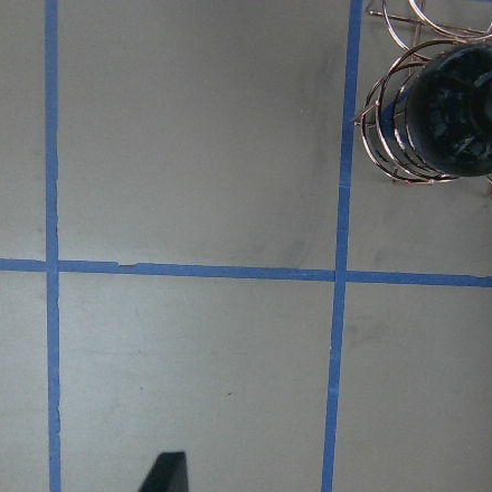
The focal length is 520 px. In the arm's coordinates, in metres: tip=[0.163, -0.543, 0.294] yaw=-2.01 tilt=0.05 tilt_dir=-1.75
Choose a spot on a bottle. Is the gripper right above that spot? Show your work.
Bottle: at (475, 103)
Where the gripper would land: (302, 308)
Error right in the image ≈ 0.078 m
Error up in the image ≈ 0.131 m
Image right, in the arm's axes = (cos(yaw), sin(yaw)) = (cos(-2.01), sin(-2.01)) = (-0.425, -0.905)
Image up, in the arm's axes = (-sin(yaw), cos(yaw)) = (0.905, -0.425)
Move = error right * image right + error up * image up = 0.078 * (-0.425, -0.905) + 0.131 * (0.905, -0.425) = (0.085, -0.126) m
New position = tip + move = (0.163, -0.543) + (0.085, -0.126) = (0.248, -0.669) m
Length of the move = sqrt(0.085^2 + (-0.126)^2) = 0.152 m
Lined up (within 0.02 m)? 0.152 >= 0.02, so no
